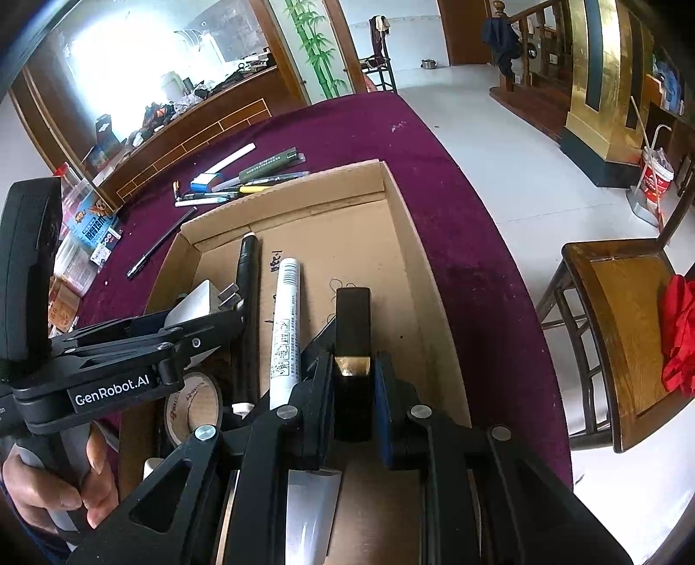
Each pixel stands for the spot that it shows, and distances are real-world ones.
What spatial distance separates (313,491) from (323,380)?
50mm

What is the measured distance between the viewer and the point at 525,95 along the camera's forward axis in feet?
5.661

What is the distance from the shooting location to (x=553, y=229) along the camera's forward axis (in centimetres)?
99.1

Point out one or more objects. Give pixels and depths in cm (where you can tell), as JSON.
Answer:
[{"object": "gold band", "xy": [353, 367]}, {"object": "shallow cardboard box", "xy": [404, 226]}, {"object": "white plug adapter", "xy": [196, 300], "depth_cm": 16.1}, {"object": "wooden chair", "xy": [617, 304]}, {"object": "white marker", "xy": [285, 322], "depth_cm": 14.2}, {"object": "red cloth", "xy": [680, 330]}]

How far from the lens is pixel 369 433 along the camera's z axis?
106 millimetres

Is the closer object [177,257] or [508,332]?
[508,332]

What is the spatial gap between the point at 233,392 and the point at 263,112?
1.118 metres

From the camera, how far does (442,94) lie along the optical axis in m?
2.165

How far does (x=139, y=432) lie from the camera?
13.0 centimetres

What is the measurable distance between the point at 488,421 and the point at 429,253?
112mm

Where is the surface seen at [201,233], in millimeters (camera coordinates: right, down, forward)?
(-146, -59, 230)

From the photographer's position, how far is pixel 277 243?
21.8 cm

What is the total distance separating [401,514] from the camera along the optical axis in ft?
0.313

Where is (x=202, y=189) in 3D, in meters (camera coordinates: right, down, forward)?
(-0.219, -0.155, 0.332)

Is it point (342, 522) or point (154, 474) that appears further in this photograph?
point (342, 522)

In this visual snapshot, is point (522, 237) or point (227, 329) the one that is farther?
point (522, 237)

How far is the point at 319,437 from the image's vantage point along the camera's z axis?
71 millimetres

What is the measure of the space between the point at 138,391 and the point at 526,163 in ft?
6.326
